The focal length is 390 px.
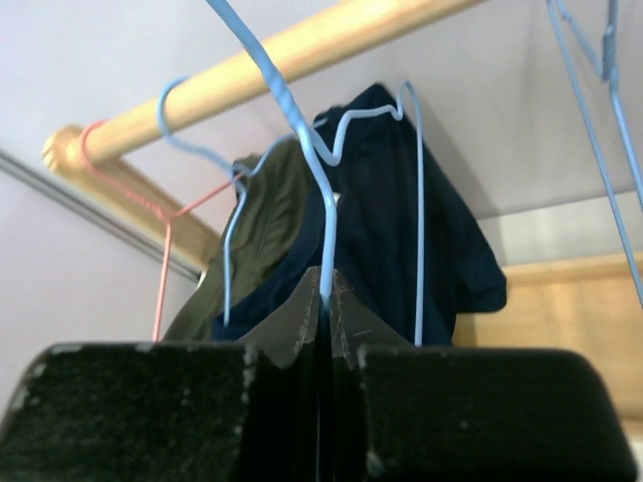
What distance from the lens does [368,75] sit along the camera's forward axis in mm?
531

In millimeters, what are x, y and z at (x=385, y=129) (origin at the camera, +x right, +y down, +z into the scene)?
(67, -111, 457)

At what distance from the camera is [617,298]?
505 mm

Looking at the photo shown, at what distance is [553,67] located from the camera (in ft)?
1.611

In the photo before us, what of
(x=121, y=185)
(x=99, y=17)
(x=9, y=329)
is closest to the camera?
(x=121, y=185)

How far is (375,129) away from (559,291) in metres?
0.349

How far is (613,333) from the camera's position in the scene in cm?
49.0

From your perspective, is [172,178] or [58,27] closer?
[58,27]

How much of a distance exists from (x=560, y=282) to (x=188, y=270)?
2.872ft

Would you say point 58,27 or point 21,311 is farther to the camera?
point 21,311

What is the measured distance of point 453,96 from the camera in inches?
21.35

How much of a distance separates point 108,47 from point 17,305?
540mm

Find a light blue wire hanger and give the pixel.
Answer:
(327,226)

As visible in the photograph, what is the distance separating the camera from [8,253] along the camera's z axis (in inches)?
29.66

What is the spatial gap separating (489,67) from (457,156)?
15.4 cm

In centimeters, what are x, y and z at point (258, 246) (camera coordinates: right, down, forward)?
(-7.6, 2.3, 43.7)

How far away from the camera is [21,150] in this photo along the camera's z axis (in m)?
0.761

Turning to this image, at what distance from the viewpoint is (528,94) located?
525 millimetres
